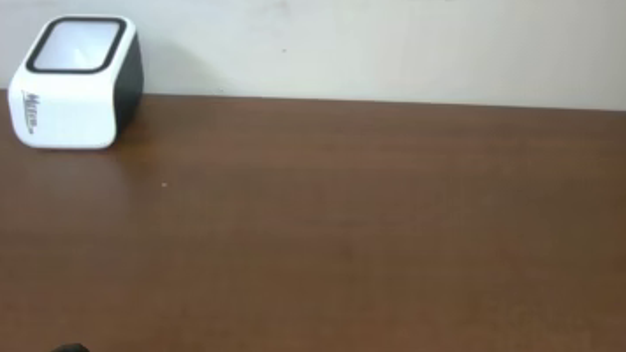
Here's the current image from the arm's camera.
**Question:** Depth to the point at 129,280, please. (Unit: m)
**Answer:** roughly 0.38 metres

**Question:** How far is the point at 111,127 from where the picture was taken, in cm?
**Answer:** roughly 52 centimetres

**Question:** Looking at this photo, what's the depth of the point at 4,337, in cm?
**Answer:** roughly 34 centimetres

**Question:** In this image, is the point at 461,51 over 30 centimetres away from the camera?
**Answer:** yep

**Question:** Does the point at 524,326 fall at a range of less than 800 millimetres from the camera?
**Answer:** yep

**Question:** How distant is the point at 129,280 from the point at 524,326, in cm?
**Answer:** roughly 25 centimetres

